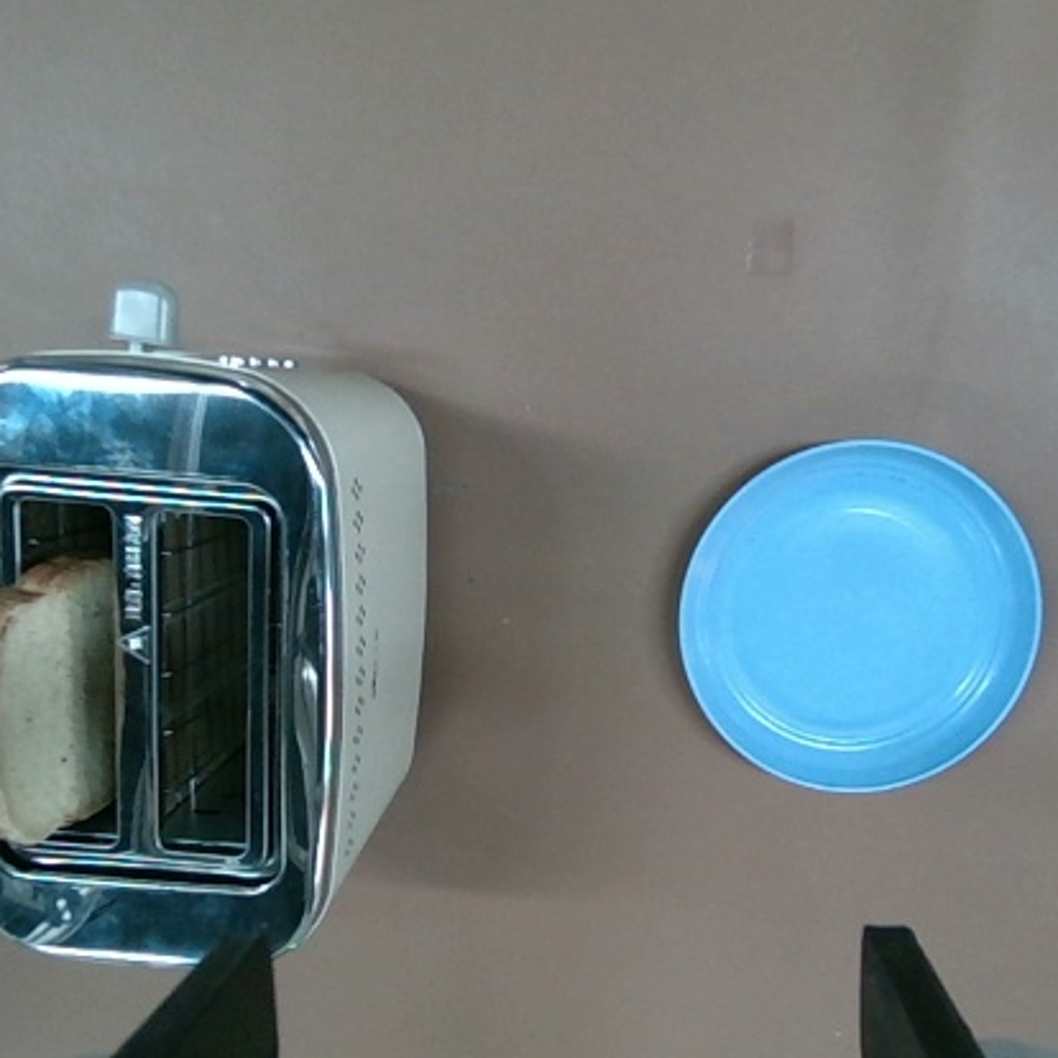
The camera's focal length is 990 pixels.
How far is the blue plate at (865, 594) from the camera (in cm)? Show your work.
Real span ≈ 20.0 cm
Opposite edges: (681, 615), (1041, 615)
Span in the image = 1041 − 681 = 360 px
Distance from the camera = focal length × real span / span in the image = 990 × 20.0 / 360 = 55.0 cm
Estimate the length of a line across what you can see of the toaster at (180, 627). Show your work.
Real span ≈ 24.9 cm
Opposite edges: (180, 353), (180, 962)
Span in the image = 962 − 353 = 609 px
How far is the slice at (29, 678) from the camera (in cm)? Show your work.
Real span ≈ 10.1 cm
Opposite edges: (29, 571), (29, 842)
Span in the image = 842 − 571 = 271 px
Distance from the camera = focal length × real span / span in the image = 990 × 10.1 / 271 = 36.9 cm
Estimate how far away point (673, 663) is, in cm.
57.2
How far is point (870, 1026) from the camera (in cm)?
14.3
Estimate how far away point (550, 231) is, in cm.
52.4
